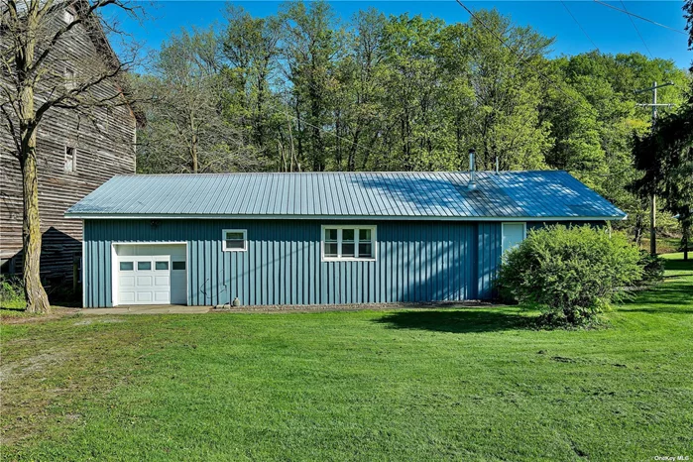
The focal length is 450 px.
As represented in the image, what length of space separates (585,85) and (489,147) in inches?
427

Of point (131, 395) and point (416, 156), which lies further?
point (416, 156)

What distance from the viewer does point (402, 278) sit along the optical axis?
1326cm

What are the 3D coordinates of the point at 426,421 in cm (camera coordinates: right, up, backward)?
(81, -191, -451)

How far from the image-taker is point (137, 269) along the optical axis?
1338 centimetres

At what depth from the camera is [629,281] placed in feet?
28.5

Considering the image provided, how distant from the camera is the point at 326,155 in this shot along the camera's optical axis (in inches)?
1163

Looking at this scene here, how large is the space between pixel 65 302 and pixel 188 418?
11526 millimetres

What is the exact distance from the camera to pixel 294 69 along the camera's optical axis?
29.7 metres

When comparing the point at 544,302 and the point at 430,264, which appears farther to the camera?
the point at 430,264

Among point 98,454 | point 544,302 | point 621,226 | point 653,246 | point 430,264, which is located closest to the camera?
point 98,454

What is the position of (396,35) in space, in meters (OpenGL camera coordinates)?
(3.17, 12.53, -28.80)

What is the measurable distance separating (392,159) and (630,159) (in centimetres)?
1557

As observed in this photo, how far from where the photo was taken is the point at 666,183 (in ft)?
52.7

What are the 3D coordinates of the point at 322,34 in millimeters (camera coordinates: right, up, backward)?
(-1560, 12904, -29500)

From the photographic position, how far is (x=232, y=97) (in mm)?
27984

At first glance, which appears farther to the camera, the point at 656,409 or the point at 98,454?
the point at 656,409

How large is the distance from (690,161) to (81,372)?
655 inches

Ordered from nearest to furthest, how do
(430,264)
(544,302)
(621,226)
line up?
(544,302) < (430,264) < (621,226)

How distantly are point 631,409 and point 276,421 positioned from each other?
3.72 metres

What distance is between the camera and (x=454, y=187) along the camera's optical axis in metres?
15.3

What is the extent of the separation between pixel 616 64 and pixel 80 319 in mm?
41574

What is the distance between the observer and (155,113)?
23922mm
